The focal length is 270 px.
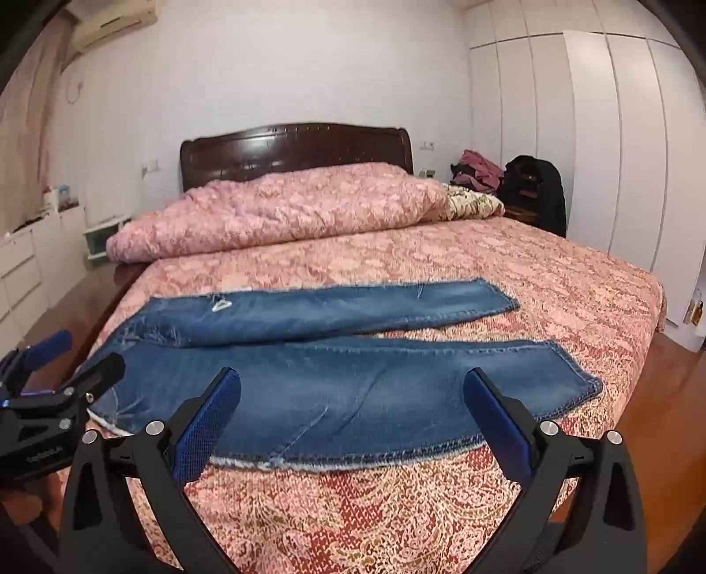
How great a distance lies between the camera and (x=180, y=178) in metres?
1.559

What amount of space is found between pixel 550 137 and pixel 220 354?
8.652 ft

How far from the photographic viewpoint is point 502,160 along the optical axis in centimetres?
212.5

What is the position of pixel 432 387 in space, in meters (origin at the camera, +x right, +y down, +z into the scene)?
(0.097, 0.110, 0.305)

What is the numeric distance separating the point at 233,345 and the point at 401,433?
0.274m

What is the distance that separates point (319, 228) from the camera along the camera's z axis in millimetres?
924

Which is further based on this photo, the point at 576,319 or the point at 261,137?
the point at 261,137

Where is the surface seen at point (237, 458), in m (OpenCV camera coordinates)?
(-0.112, 0.160, 0.216)

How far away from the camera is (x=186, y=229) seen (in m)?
0.812

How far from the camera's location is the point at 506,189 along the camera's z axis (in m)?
1.938

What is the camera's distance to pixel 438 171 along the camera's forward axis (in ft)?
7.833

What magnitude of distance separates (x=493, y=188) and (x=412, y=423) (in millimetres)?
2378

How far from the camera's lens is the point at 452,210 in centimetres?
117.4

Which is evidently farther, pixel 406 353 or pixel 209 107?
pixel 209 107

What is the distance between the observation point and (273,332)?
0.384m

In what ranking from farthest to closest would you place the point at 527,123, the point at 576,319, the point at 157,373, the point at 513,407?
the point at 527,123 → the point at 576,319 → the point at 157,373 → the point at 513,407

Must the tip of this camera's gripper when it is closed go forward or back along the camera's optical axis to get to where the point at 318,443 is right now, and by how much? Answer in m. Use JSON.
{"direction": "forward", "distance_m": 0.113}

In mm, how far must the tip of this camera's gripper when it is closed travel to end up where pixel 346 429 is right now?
165

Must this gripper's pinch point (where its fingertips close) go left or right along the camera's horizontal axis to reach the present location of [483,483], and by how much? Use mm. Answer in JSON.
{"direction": "right", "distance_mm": 117}

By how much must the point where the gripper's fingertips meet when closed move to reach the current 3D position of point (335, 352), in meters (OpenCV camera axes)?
(-0.024, 0.042, 0.243)

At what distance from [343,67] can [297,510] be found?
100.28 inches

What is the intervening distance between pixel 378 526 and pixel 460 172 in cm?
274.6

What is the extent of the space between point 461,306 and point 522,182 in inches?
78.66

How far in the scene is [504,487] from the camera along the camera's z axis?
0.170 metres

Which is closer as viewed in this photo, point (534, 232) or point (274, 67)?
point (534, 232)

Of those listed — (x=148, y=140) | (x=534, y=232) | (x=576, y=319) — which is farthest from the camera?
(x=148, y=140)

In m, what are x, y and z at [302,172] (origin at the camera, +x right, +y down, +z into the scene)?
(-0.307, -0.776, 1.574)
